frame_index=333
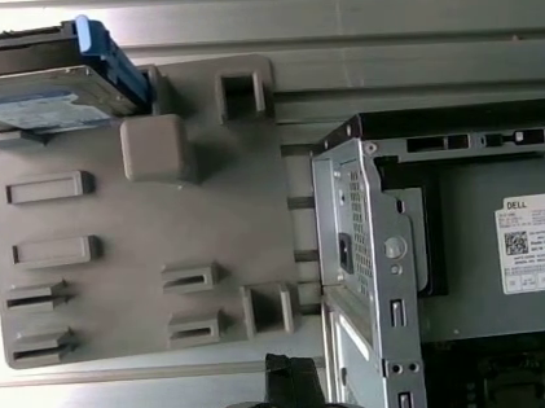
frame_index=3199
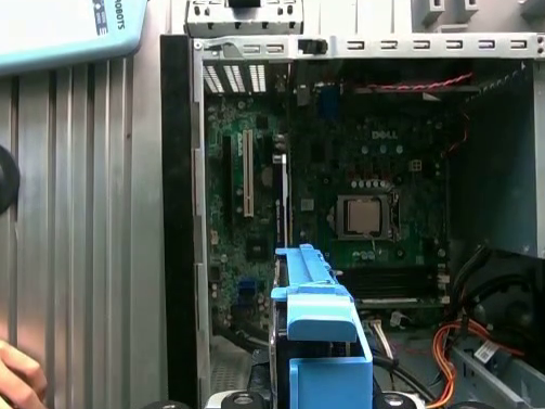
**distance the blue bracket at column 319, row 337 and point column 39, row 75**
18.1 in

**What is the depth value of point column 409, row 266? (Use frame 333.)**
8.4 in

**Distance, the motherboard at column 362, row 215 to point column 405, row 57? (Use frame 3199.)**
7.3 in

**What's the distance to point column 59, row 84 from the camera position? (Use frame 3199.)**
17.8 in

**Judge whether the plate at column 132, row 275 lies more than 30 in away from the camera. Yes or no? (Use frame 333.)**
no

